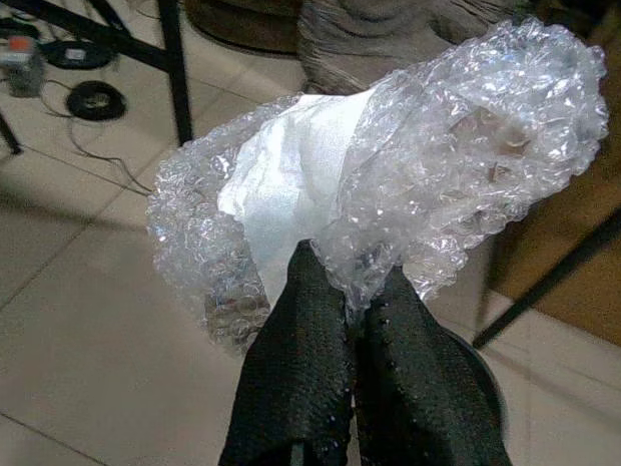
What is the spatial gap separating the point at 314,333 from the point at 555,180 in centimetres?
6.0

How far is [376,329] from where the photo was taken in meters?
0.067

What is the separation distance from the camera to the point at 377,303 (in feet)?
0.232

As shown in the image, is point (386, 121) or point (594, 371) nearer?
point (386, 121)

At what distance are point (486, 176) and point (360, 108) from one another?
1.42 inches

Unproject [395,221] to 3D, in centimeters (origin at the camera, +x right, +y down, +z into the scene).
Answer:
(1.7, -0.2, 8.1)

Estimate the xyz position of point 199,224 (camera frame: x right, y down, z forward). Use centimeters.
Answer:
(-3.6, -0.3, 13.2)

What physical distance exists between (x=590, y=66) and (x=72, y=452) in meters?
0.873

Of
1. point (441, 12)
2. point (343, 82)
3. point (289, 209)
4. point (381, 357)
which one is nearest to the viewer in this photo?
point (381, 357)

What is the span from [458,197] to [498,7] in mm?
1237

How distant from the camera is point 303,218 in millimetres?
109

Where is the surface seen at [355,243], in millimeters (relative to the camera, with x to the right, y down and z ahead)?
(9, 2, 79)

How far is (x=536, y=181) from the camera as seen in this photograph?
83mm

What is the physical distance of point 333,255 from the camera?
0.079 metres

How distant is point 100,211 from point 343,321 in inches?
40.53

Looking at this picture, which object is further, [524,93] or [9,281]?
[9,281]

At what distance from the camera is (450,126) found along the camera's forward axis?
7.9 cm

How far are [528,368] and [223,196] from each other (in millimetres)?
974

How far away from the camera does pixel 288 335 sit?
0.062 meters

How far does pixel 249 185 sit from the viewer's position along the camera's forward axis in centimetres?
13.1

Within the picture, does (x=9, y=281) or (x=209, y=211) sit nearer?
(x=209, y=211)

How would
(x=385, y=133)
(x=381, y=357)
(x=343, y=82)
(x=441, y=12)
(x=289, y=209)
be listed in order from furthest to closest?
(x=441, y=12), (x=343, y=82), (x=289, y=209), (x=385, y=133), (x=381, y=357)

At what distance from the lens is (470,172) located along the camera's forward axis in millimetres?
82
